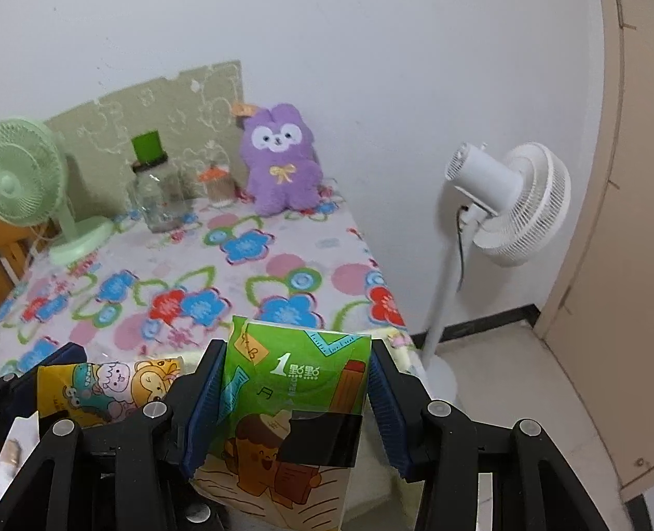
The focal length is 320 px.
**How far does the camera sit from point [80, 207]? No need to be exact. Spell it out.**
Sixty centimetres

**How far into the scene is point [356, 113], counting from the camera? No need to be exact. Spell it out.**
Sixty-two centimetres

**I need the depth offset of point [493, 259] relative to point [197, 230], please. No need to be exact. Spell it out.**
Nine centimetres

**I'd like to know the distance between point [197, 230] and point [279, 51]. No need to be exact. Spell it out.**
Thirty-eight centimetres

